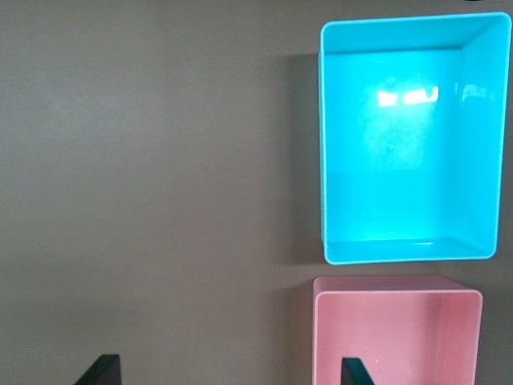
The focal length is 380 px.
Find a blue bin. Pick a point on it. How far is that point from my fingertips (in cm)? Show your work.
Where the fingertips would meet: at (234, 366), depth ≈ 16.4 cm
Blue bin: at (402, 140), depth ≈ 59.7 cm
Forward = object depth − fingertip depth = 59.7 − 16.4 = 43.3 cm
Right of the fingertips ≈ 24.0 cm
Down from the fingertips ≈ -20.1 cm
Distance = √(forward² + right² + down²) = √(43.3² + 24.0² + (-20.1)²) = 53.4 cm
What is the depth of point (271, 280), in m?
0.64
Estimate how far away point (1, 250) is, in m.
0.64
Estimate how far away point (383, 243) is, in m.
0.61
